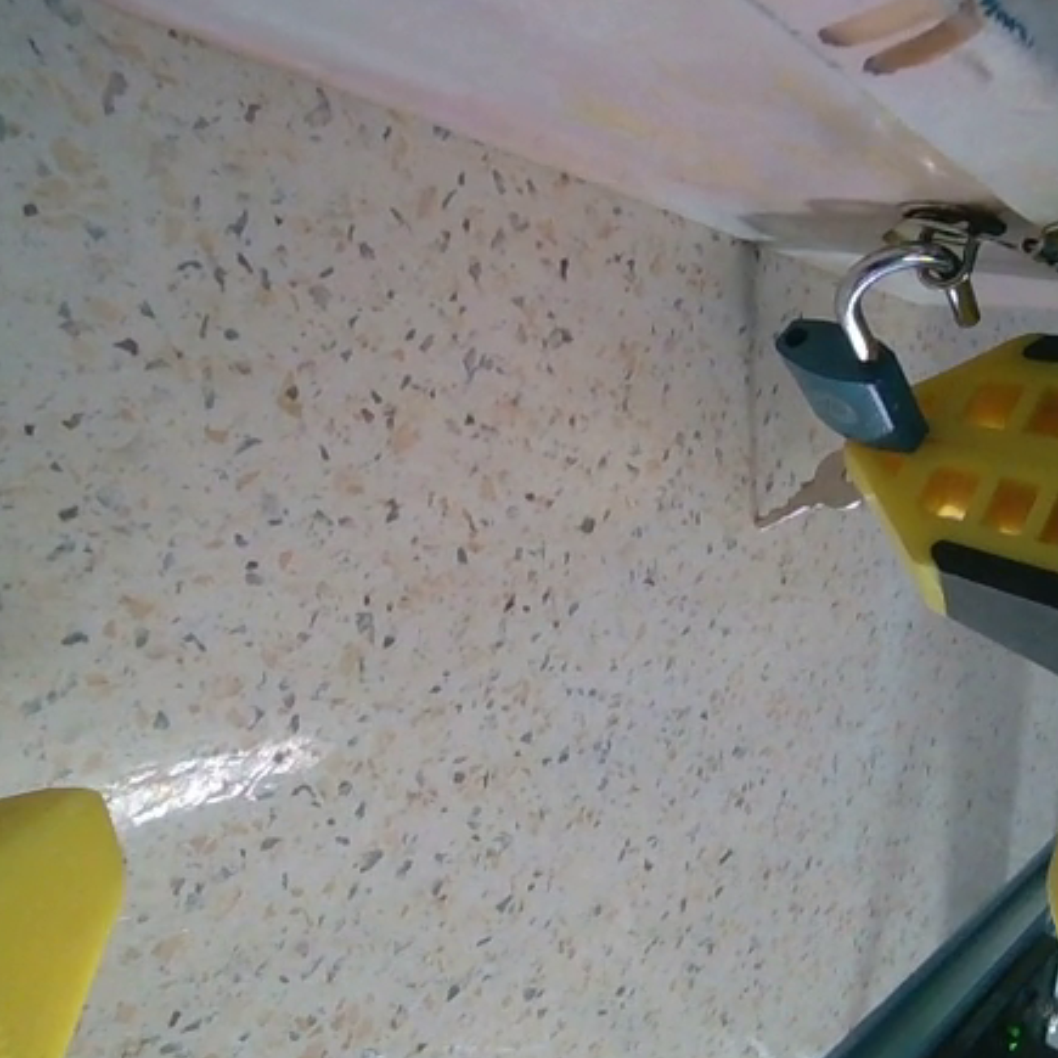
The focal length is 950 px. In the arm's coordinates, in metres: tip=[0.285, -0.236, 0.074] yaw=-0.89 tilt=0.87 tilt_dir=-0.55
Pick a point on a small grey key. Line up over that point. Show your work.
Small grey key: at (820, 494)
Spot straight below the gripper: (252, 670)
Gap right in the picture ≈ 0.152 m
Gap up in the picture ≈ 0.002 m
Picture right, in the arm's axes = (cos(yaw), sin(yaw)) = (cos(-0.89), sin(-0.89)) = (0.629, -0.777)
Picture up, in the arm's axes = (-sin(yaw), cos(yaw)) = (0.777, 0.629)
Move = gap right × picture right + gap up × picture up = 0.152 × (0.629, -0.777) + 0.002 × (0.777, 0.629) = (0.097, -0.117) m
New position = tip + move = (0.285, -0.236) + (0.097, -0.117) = (0.382, -0.353) m
Length of the move = √(0.097² + (-0.117)²) = 0.152 m
Lined up before moving (within 0.02 m)? 0.152 ≥ 0.02, so no
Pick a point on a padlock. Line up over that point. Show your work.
Padlock: at (852, 380)
Spot straight below the gripper: (252, 670)
Gap right in the picture ≈ 0.098 m
Gap up in the picture ≈ 0.037 m
Picture right, in the arm's axes = (cos(yaw), sin(yaw)) = (cos(-0.89), sin(-0.89)) = (0.629, -0.777)
Picture up, in the arm's axes = (-sin(yaw), cos(yaw)) = (0.777, 0.629)
Move = gap right × picture right + gap up × picture up = 0.098 × (0.629, -0.777) + 0.037 × (0.777, 0.629) = (0.090, -0.053) m
New position = tip + move = (0.285, -0.236) + (0.090, -0.053) = (0.375, -0.289) m
Length of the move = √(0.090² + (-0.053)²) = 0.104 m
Lined up before moving (within 0.02 m)? 0.104 ≥ 0.02, so no
